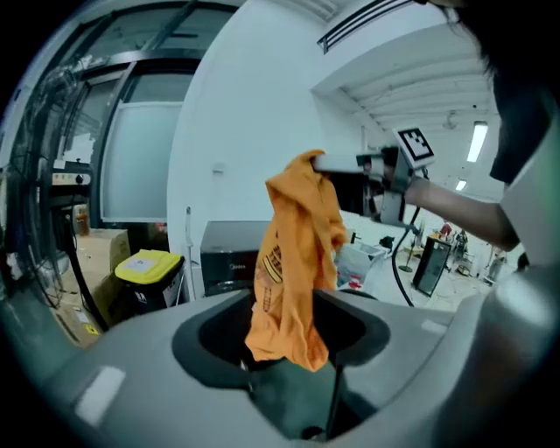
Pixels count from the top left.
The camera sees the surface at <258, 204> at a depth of 44.0 inches.
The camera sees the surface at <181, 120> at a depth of 26.6 inches.
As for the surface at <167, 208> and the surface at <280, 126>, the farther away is the surface at <280, 126>.
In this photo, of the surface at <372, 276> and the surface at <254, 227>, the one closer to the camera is the surface at <254, 227>.
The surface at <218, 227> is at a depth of 25.0 inches.
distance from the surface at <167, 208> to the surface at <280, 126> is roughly 46.0 inches
